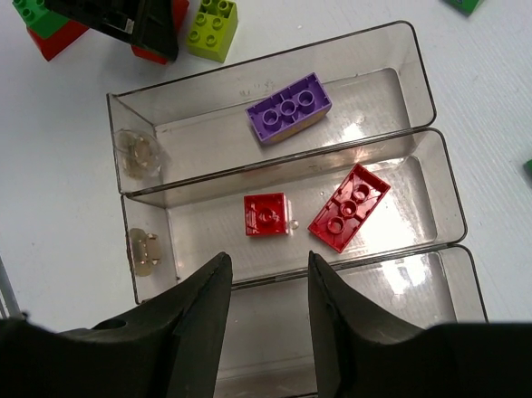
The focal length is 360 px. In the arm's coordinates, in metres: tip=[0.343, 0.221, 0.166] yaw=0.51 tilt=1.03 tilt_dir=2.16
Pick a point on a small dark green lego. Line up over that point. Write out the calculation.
Small dark green lego: at (41, 20)
Spot straight below the gripper: (297, 266)
Gap right in the image ≈ -0.228 m
Gap up in the image ≈ 0.216 m
Image right, in the arm's axes = (cos(yaw), sin(yaw)) = (cos(0.51), sin(0.51)) = (0.873, 0.488)
Image up, in the arm's axes = (-sin(yaw), cos(yaw)) = (-0.488, 0.873)
Move = gap right × image right + gap up × image up = -0.228 × (0.873, 0.488) + 0.216 × (-0.488, 0.873) = (-0.304, 0.077) m
Goal = tip + move = (0.343, 0.221) + (-0.304, 0.077) = (0.039, 0.298) m
Distance to move = √((-0.304)² + 0.077²) = 0.314 m
Lined up to begin with (within 0.02 m)? 0.314 ≥ 0.02, so no
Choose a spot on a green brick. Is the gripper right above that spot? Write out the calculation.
Green brick: at (209, 36)
Spot straight below the gripper: (297, 266)
Gap right in the image ≈ -0.075 m
Gap up in the image ≈ 0.196 m
Image right, in the arm's axes = (cos(yaw), sin(yaw)) = (cos(0.51), sin(0.51)) = (0.873, 0.488)
Image up, in the arm's axes = (-sin(yaw), cos(yaw)) = (-0.488, 0.873)
Move = gap right × image right + gap up × image up = -0.075 × (0.873, 0.488) + 0.196 × (-0.488, 0.873) = (-0.161, 0.135) m
Goal = tip + move = (0.343, 0.221) + (-0.161, 0.135) = (0.182, 0.356) m
Distance to move = √((-0.161)² + 0.135²) = 0.210 m
Lined up (within 0.02 m)? 0.210 ≥ 0.02, so no
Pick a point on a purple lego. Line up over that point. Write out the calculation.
Purple lego: at (303, 103)
Spot straight below the gripper: (297, 266)
Gap right in the image ≈ 0.005 m
Gap up in the image ≈ 0.135 m
Image right, in the arm's axes = (cos(yaw), sin(yaw)) = (cos(0.51), sin(0.51)) = (0.873, 0.488)
Image up, in the arm's axes = (-sin(yaw), cos(yaw)) = (-0.488, 0.873)
Move = gap right × image right + gap up × image up = 0.005 × (0.873, 0.488) + 0.135 × (-0.488, 0.873) = (-0.062, 0.120) m
Goal = tip + move = (0.343, 0.221) + (-0.062, 0.120) = (0.281, 0.341) m
Distance to move = √((-0.062)² + 0.120²) = 0.135 m
Lined up to begin with (within 0.02 m)? 0.135 ≥ 0.02, so no
